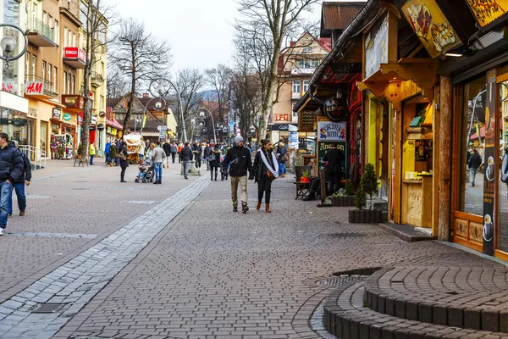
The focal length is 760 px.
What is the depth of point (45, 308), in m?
7.273
